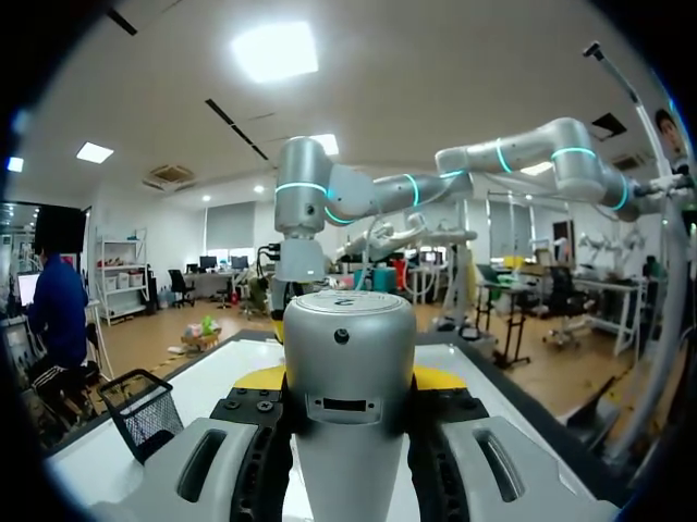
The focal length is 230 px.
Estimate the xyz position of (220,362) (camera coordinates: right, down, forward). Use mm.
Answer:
(-294, 206, 417)

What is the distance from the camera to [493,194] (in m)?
3.84

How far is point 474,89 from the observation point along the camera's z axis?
151.2 cm

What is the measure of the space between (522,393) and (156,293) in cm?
551.0

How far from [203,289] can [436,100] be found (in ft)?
19.49

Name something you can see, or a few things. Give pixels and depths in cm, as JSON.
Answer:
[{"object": "probe", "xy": [350, 369], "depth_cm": 6.9}]

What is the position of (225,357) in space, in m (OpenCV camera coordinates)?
(-0.298, 0.205, 0.448)

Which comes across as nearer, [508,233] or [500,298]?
[500,298]

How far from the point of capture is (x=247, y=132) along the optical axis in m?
2.33

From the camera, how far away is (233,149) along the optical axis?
2711 mm

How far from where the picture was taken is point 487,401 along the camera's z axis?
0.897 feet

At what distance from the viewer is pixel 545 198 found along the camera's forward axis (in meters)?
3.53

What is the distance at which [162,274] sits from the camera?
12.540ft

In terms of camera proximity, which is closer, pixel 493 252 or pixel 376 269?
pixel 376 269

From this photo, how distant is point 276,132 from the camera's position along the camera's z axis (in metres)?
2.46

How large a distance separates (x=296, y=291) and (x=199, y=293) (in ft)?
18.98

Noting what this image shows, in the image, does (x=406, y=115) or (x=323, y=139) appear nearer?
(x=406, y=115)

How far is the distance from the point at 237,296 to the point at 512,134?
5.91 meters
